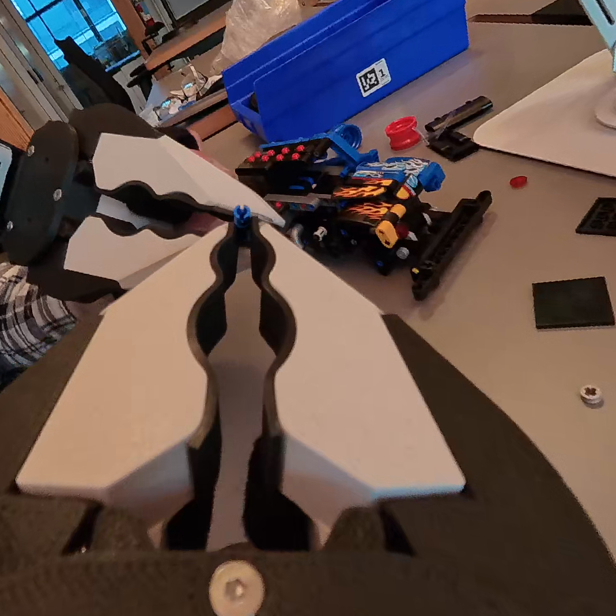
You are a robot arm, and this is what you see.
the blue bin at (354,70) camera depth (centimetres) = 55.4
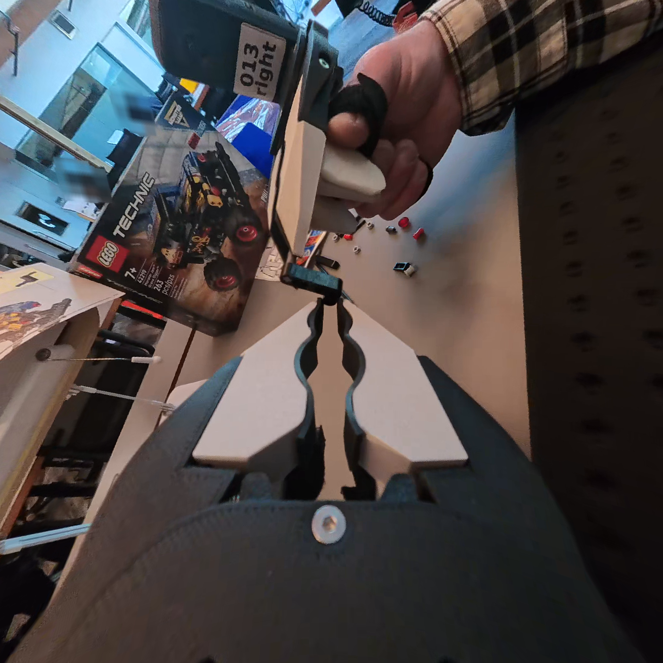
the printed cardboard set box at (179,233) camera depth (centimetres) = 35.5
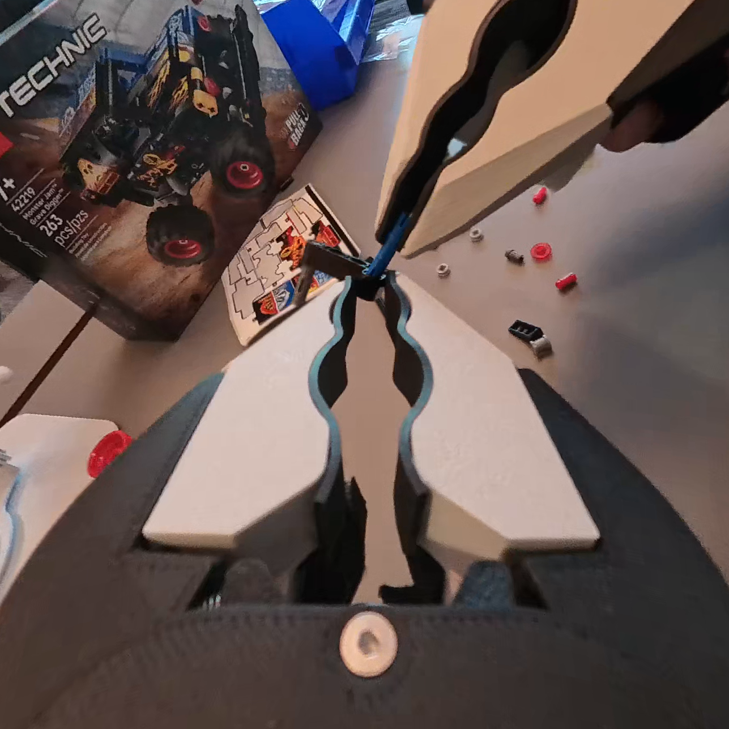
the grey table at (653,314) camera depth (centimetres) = 20.5
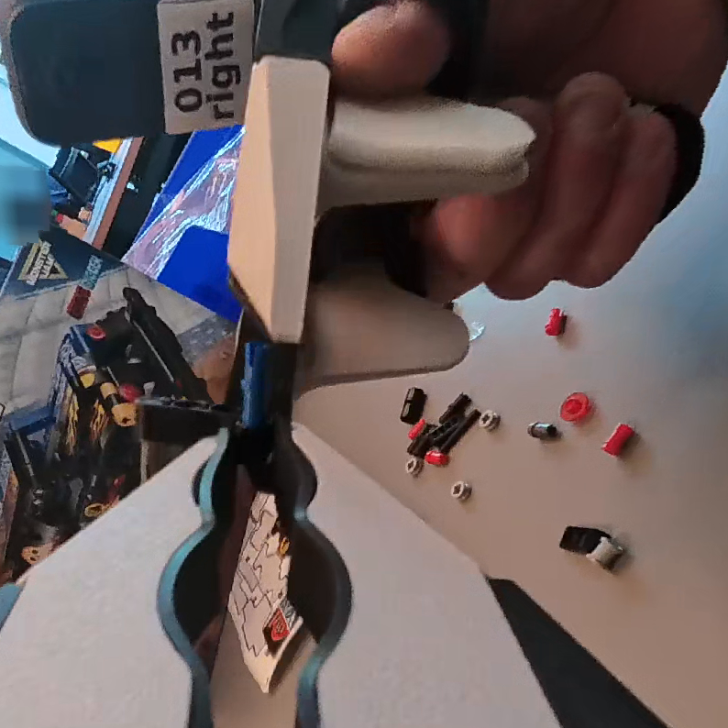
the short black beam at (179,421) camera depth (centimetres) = 15.2
